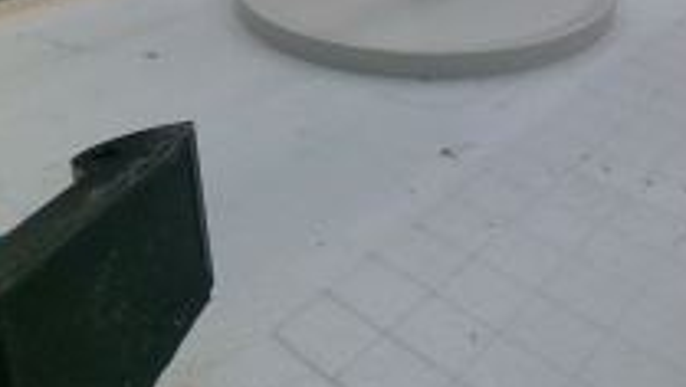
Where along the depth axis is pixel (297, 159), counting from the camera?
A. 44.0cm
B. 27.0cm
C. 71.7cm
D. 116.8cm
B
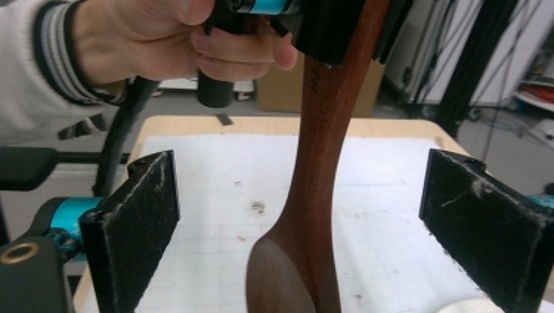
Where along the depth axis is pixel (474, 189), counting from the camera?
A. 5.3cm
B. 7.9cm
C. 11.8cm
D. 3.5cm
B
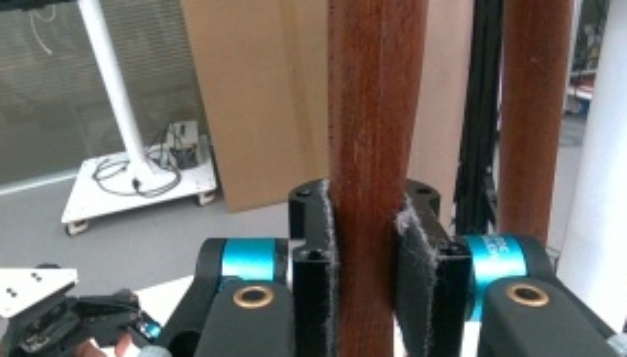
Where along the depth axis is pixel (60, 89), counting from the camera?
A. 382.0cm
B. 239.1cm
B
